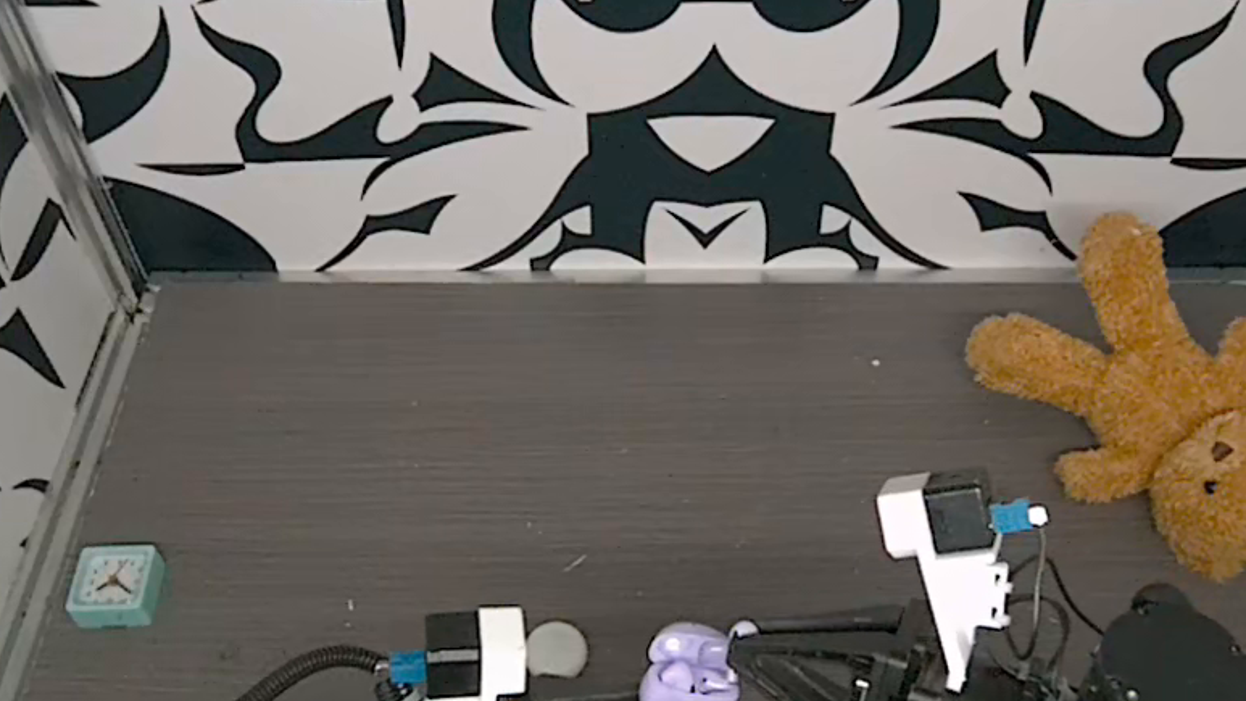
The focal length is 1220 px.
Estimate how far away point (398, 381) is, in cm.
120.0
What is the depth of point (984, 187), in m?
1.22
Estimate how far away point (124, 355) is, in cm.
122.2
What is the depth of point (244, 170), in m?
1.18
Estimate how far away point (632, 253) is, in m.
1.28
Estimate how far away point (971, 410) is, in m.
1.13
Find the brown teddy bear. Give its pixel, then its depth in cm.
(1235, 489), 98.1 cm
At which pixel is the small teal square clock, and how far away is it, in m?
(121, 584), 0.990 m
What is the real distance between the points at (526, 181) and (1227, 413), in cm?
66.3
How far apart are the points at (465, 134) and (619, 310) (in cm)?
24.2
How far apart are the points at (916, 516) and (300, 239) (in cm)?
89.6
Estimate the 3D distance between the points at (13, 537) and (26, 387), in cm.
13.8
